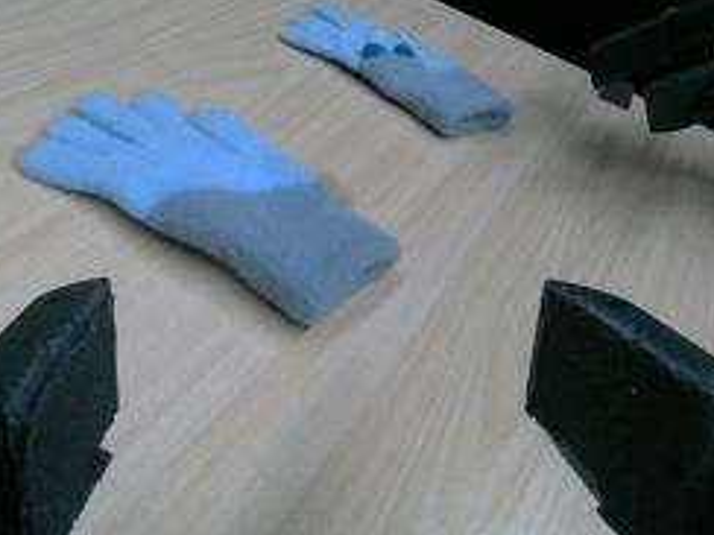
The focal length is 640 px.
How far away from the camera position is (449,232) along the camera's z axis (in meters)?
0.269

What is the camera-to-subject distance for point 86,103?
24.1cm

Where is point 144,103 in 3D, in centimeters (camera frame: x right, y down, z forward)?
(-8.8, -6.8, 25.4)

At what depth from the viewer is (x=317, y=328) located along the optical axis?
205mm

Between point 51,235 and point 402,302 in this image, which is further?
point 402,302

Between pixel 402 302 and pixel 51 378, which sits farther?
pixel 402 302

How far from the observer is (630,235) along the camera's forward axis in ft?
1.035

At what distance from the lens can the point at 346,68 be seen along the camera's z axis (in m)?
0.354

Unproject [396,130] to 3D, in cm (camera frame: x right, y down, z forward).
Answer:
(1.8, -6.7, 31.9)

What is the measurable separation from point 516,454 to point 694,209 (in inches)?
8.82

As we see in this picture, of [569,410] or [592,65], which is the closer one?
[569,410]

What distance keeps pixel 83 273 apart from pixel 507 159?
0.223 m

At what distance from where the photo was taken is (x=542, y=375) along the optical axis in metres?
0.101

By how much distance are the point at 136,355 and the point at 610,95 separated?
1.229 feet

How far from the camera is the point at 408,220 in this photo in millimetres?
267

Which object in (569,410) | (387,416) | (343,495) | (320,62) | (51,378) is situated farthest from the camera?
(320,62)

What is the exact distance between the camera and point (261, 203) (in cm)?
21.9

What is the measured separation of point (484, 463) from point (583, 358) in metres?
0.106

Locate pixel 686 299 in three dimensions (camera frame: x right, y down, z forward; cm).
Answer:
(13.8, 1.4, 29.0)

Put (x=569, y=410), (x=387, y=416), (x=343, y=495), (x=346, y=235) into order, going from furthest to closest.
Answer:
(x=346, y=235), (x=387, y=416), (x=343, y=495), (x=569, y=410)

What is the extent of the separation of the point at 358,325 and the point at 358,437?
0.043 m

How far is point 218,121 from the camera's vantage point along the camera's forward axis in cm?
25.6
